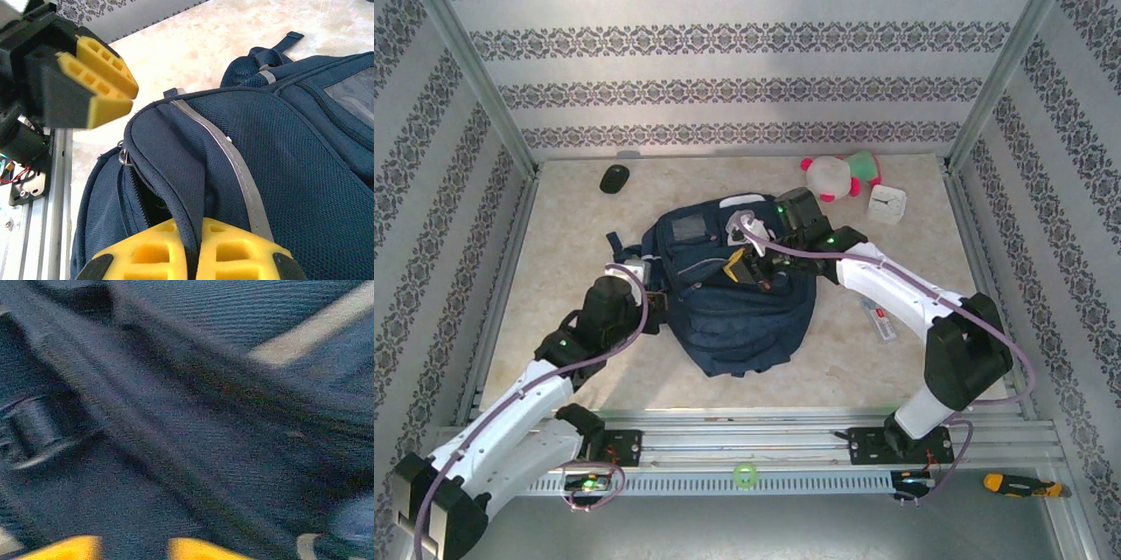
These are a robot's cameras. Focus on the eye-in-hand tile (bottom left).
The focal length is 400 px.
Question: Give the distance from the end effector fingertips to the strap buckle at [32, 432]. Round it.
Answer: 0.11 m.

